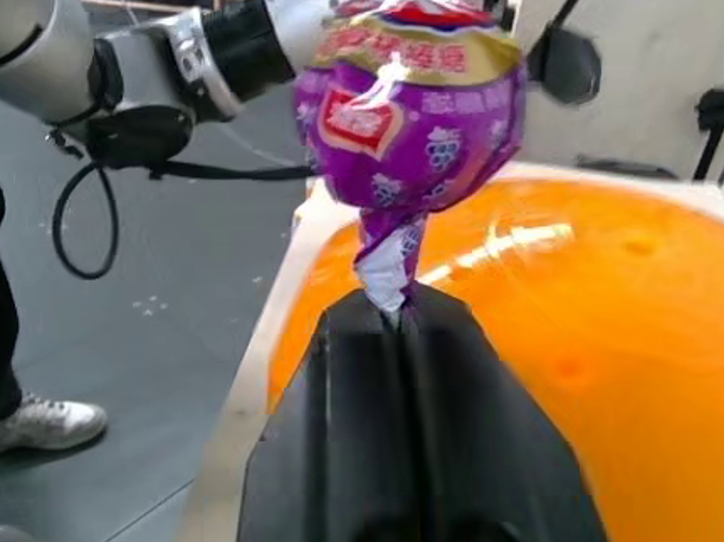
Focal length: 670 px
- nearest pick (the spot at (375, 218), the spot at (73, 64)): the spot at (375, 218)
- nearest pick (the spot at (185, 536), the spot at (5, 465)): the spot at (185, 536)
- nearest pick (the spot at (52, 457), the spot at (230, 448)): the spot at (230, 448)
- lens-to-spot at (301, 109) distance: 87 millimetres
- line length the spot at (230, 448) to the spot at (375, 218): 276 millimetres
